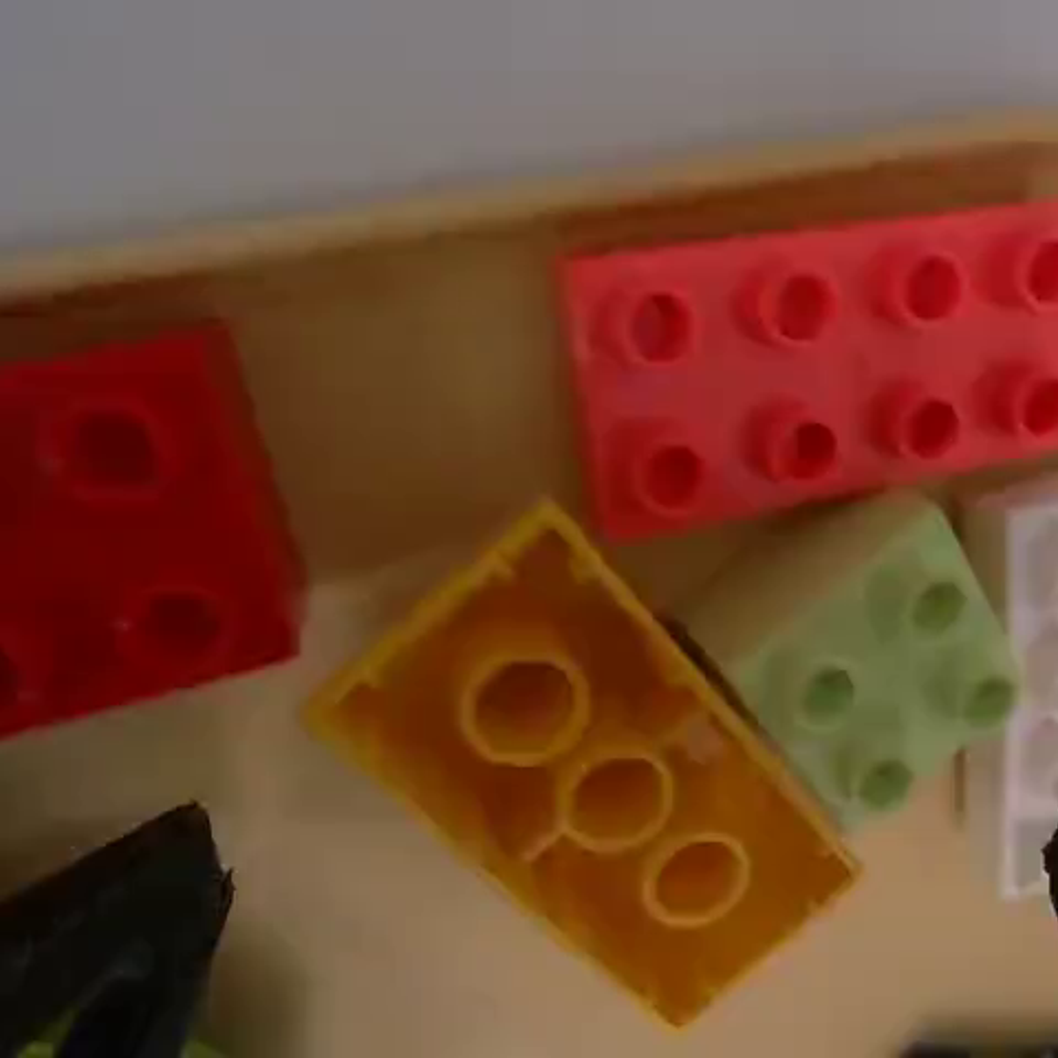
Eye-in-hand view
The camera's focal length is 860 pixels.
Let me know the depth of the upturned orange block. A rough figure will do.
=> 9 centimetres, roughly.
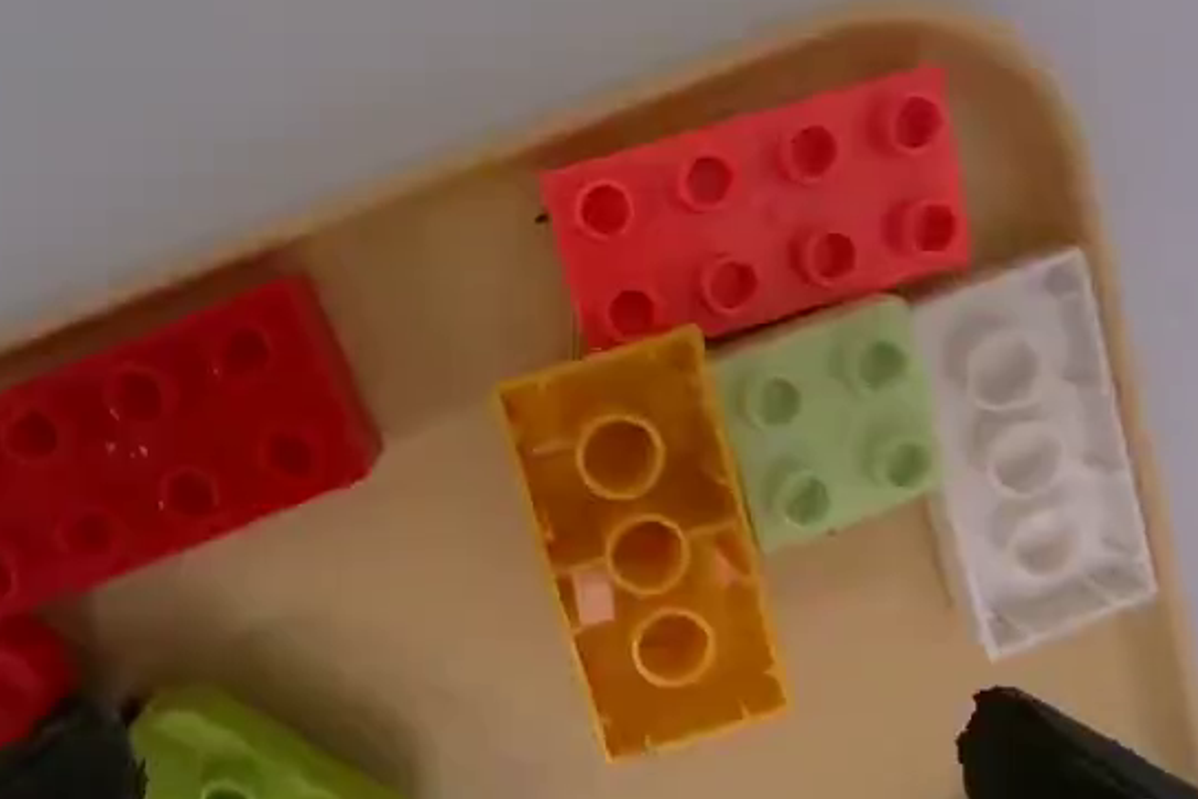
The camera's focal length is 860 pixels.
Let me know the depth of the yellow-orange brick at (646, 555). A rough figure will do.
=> 13 centimetres, roughly.
